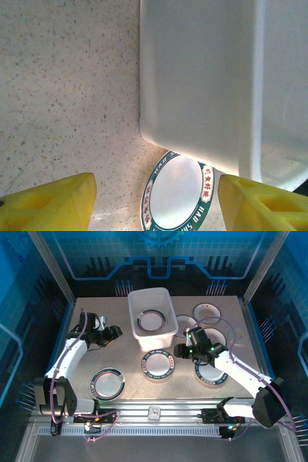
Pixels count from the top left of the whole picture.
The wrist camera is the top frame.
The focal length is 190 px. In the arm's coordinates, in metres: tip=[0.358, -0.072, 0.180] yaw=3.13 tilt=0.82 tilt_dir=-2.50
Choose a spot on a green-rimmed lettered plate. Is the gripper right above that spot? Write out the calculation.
Green-rimmed lettered plate: at (178, 197)
Going straight down, the gripper lands at: (67, 143)
Gap right in the picture: about 0.187 m
Gap up in the picture: about -0.119 m
Picture right, in the arm's axes = (cos(yaw), sin(yaw)) = (cos(3.13), sin(3.13)) = (-1.000, 0.012)
Picture up, in the arm's axes = (-sin(yaw), cos(yaw)) = (-0.012, -1.000)
Move = gap right * picture right + gap up * picture up = 0.187 * (-1.000, 0.012) + (-0.119) * (-0.012, -1.000) = (-0.186, 0.121) m
Target = tip + move = (0.358, -0.072) + (-0.186, 0.121) = (0.172, 0.049) m
Distance to move = sqrt((-0.186)^2 + 0.121^2) = 0.222 m
Lined up (within 0.02 m)? 0.222 >= 0.02, so no
